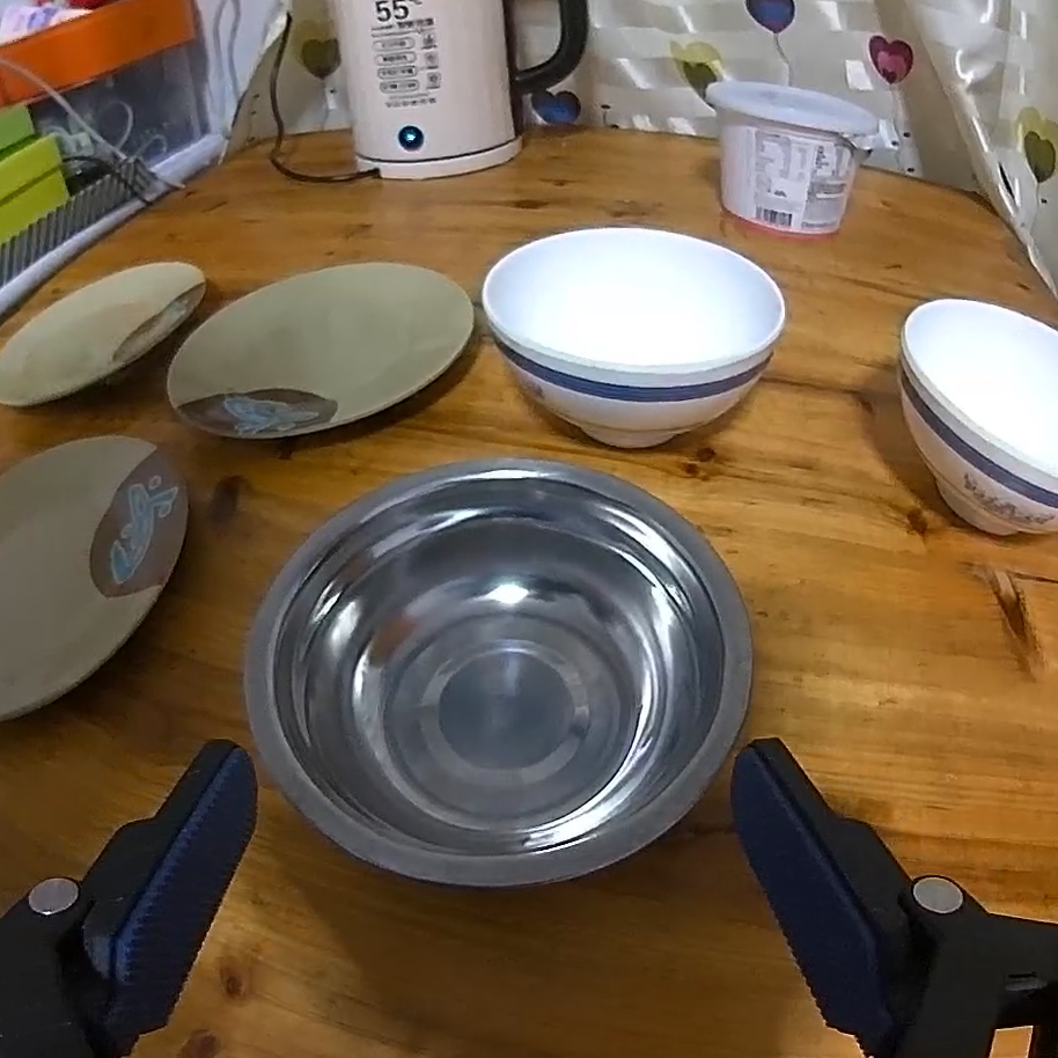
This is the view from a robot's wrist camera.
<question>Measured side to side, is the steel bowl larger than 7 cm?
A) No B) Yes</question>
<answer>B</answer>
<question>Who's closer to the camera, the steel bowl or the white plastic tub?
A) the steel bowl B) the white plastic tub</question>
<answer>A</answer>
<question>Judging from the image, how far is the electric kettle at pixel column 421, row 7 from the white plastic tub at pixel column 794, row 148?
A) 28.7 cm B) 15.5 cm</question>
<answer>A</answer>
